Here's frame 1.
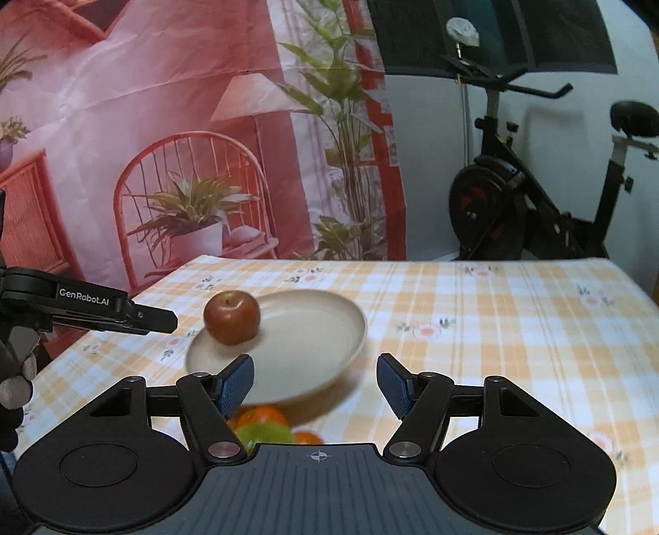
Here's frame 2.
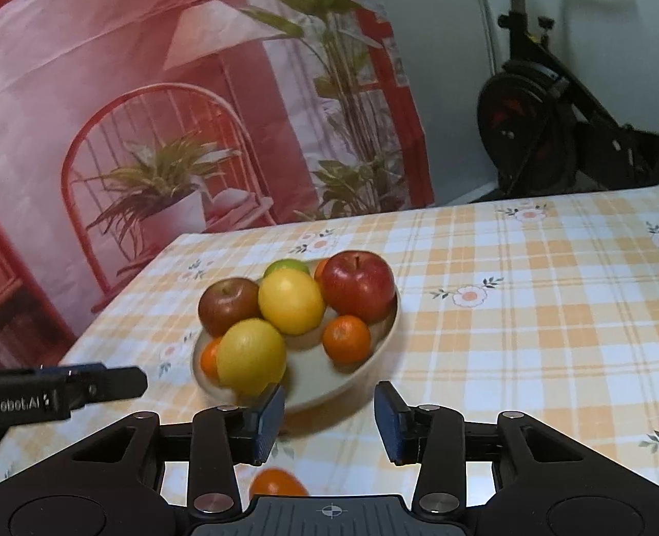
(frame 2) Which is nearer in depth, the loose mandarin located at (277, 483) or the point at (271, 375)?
the loose mandarin located at (277, 483)
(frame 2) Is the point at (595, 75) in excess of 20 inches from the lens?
yes
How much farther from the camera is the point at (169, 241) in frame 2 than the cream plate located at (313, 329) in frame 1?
15.7 inches
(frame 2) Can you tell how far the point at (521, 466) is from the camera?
around 2.4 inches
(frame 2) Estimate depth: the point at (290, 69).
around 30.8 inches
